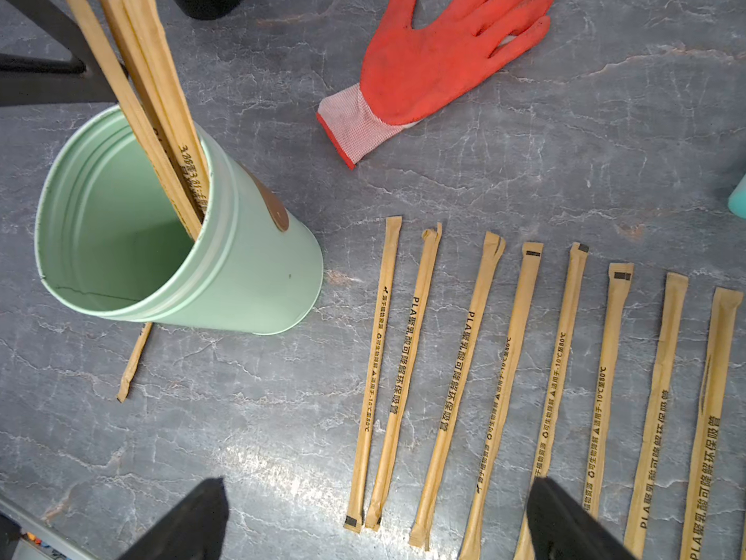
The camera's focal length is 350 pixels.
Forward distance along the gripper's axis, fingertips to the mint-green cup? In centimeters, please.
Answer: About 13.3cm.
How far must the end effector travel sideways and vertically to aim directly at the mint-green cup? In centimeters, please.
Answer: Correction is 15.0cm left and 1.1cm up.
